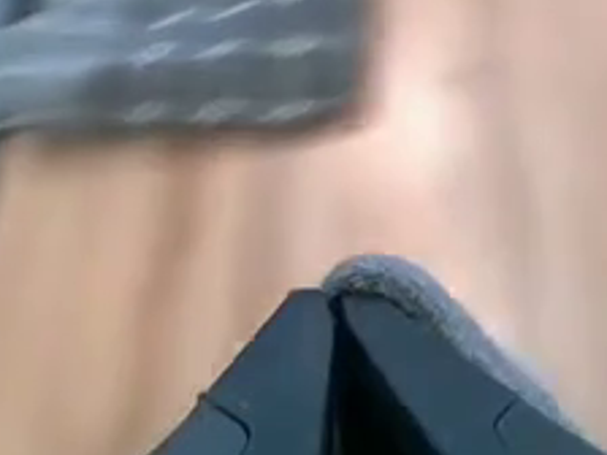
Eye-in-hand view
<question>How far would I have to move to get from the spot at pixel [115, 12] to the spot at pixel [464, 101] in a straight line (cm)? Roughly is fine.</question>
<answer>Best guess: 19 cm.</answer>
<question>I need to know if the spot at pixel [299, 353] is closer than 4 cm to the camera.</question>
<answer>No.</answer>
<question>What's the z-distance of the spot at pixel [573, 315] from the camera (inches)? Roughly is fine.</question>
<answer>Depth: 13 in.</answer>
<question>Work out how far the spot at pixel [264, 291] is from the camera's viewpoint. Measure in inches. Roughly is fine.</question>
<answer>I'd estimate 15 in.</answer>
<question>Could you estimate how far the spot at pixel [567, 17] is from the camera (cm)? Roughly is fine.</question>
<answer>The spot at pixel [567, 17] sits about 39 cm away.</answer>
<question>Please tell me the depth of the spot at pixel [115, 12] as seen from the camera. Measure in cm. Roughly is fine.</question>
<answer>It's about 46 cm away.</answer>
